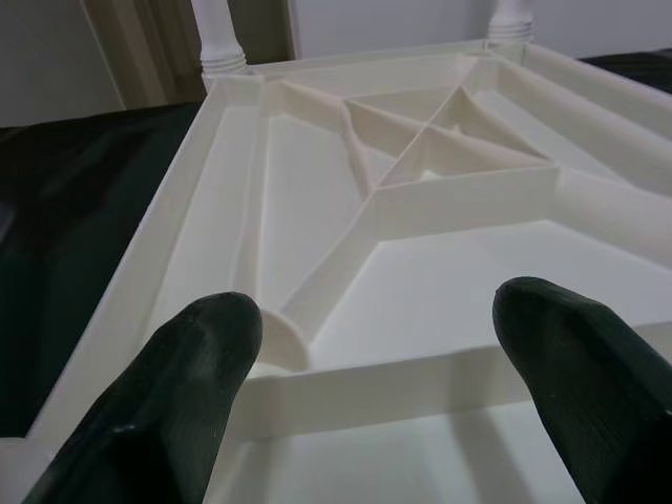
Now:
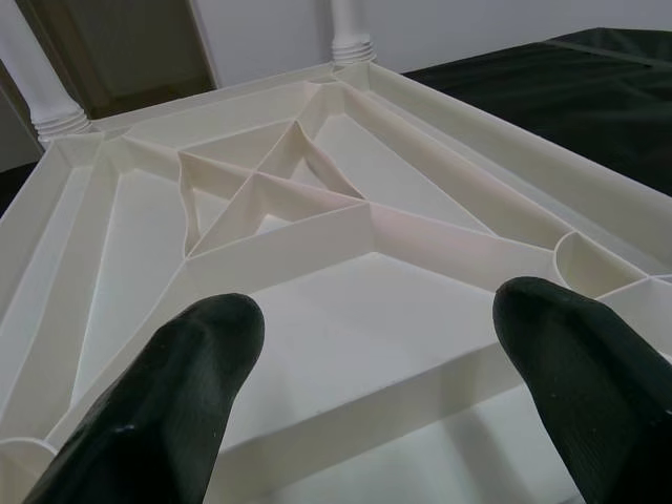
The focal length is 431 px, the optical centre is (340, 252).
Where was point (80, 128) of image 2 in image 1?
[240, 70]
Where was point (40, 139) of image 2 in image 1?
[203, 75]
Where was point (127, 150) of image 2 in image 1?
[283, 95]
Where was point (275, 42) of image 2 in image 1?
[423, 15]
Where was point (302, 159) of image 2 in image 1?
[457, 125]
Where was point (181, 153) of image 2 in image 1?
[347, 102]
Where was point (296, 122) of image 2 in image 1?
[460, 87]
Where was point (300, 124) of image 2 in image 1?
[465, 89]
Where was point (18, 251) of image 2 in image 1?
[197, 165]
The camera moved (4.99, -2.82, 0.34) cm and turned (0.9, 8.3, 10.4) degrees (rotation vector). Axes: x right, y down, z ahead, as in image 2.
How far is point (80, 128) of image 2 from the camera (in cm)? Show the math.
In image 1: (240, 70)
Lens distortion: small
Without the rotation = (240, 70) rotated by (-0.9, -8.3, -10.4) degrees = (140, 97)
Parallax in x = 140 - 80 = 60 px
Pixels from centre = 140 - 340 = -200 px
Depth = (focal length * move right - pixels from centre * move ahead) / parallax = (431 * 4.99 - (-200) * 0.34) / 60 = (2150.69 - (-68)) / 60 = 2218.69 / 60 = 37.0 cm
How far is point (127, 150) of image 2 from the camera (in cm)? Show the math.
In image 1: (283, 95)
Lens distortion: small
Without the rotation = (283, 95) rotated by (-0.9, -8.3, -10.4) degrees = (191, 116)
Parallax in x = 191 - 127 = 64 px
Pixels from centre = 191 - 340 = -149 px
Depth = (focal length * move right - pixels from centre * move ahead) / parallax = (431 * 4.99 - (-149) * 0.34) / 64 = (2150.69 - (-50.66)) / 64 = 2201.35 / 64 = 34.4 cm
